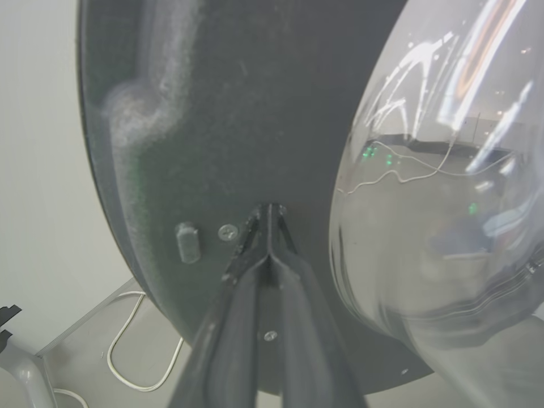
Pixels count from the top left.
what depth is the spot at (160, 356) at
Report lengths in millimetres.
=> Around 678 mm.
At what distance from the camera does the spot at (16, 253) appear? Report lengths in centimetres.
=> 52.2 cm or so.
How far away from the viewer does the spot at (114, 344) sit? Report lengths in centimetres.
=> The depth is 72.0 cm.
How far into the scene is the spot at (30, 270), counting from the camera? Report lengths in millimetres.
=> 555 mm from the camera.
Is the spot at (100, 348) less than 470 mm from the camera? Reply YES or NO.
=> NO
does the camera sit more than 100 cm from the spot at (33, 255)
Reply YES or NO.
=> NO
